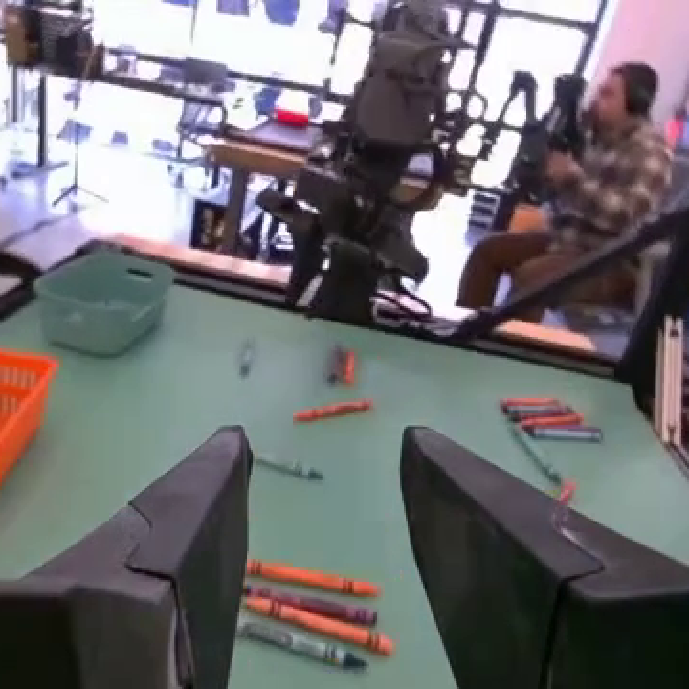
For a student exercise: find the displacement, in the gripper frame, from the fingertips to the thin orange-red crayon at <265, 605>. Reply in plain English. For the tool tip to get to the thin orange-red crayon at <265, 605>, move it 0.5 inches to the left, 9.1 inches down and 8.5 inches forward.
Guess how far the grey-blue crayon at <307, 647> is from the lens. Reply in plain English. In camera coordinates, the grey-blue crayon at <307, 647> has a depth of 14.6 inches.
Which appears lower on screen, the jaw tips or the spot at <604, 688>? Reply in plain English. In the shot, the spot at <604, 688> appears lower than the jaw tips.
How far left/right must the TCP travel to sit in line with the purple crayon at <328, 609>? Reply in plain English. In the left-right direction, the purple crayon at <328, 609> is displaced from the claw by 1.1 inches to the right.
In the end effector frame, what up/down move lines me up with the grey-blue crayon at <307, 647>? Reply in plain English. In the gripper frame, the vertical correction needed to align with the grey-blue crayon at <307, 647> is 9.4 inches down.
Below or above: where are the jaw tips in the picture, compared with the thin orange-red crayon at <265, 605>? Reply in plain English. In the picture, the jaw tips are above the thin orange-red crayon at <265, 605>.
